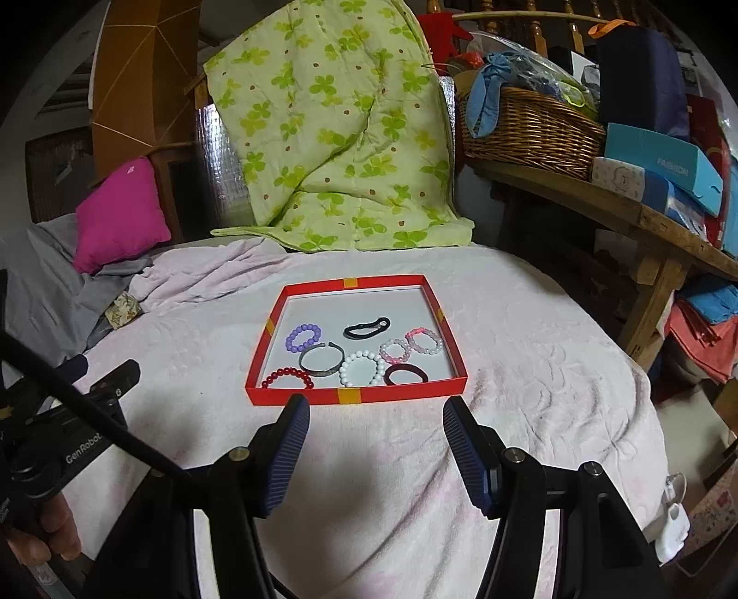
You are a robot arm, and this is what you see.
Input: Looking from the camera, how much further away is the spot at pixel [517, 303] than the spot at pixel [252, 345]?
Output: 2.6in
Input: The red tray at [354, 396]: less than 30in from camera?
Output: Yes
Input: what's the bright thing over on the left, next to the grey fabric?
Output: a bright pink pillow
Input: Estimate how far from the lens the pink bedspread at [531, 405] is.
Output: 12.0in
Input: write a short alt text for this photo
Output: A red-edged tray of bracelets sits on a pale bedspread in front of two black gripper jaws.
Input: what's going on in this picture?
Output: a gripper's black jaws point towards a shallow box of colourful bracelets on a bed, with a cluttered wooden shelf, a pink pillow and a green patterned cloth around it.
